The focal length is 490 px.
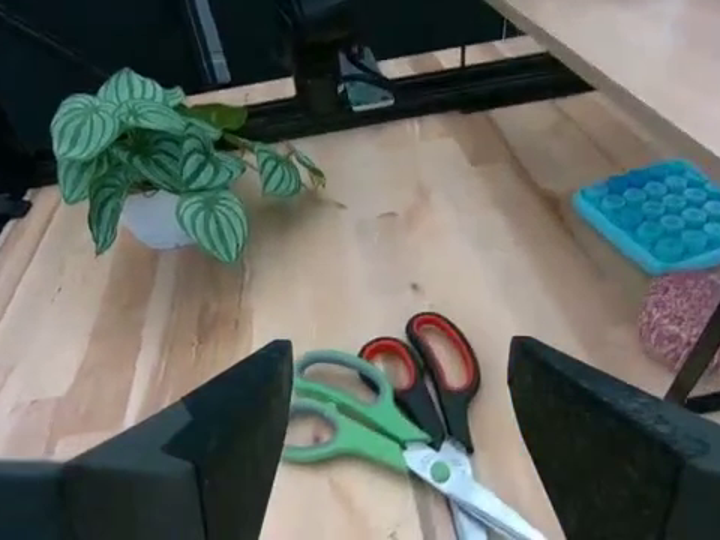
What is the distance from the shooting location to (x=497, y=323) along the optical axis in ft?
1.143

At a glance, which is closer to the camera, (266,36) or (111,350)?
(111,350)

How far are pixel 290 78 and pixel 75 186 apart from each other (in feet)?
1.376

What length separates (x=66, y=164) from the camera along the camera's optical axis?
358 mm

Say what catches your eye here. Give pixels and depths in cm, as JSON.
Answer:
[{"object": "potted plant", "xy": [164, 158], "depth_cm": 36.9}, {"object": "blue tray", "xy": [665, 210], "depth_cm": 37.7}]

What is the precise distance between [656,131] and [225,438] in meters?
0.271

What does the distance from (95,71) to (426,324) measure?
0.429 meters

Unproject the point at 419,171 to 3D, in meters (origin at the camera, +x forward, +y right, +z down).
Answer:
(0.498, 0.060, -0.100)

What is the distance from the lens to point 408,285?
1.259 ft

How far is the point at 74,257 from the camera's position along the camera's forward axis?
45.9 centimetres

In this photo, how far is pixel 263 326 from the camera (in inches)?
14.58

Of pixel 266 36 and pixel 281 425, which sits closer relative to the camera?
pixel 281 425

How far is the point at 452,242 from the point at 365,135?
21.2 centimetres

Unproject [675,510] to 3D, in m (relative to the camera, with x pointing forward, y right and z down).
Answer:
(0.059, 0.039, 0.029)

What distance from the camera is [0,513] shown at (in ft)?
0.114

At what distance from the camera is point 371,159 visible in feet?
1.723

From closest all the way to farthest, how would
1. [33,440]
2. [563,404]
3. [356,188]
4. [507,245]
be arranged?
[563,404]
[33,440]
[507,245]
[356,188]

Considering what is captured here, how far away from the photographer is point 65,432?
32.0 centimetres
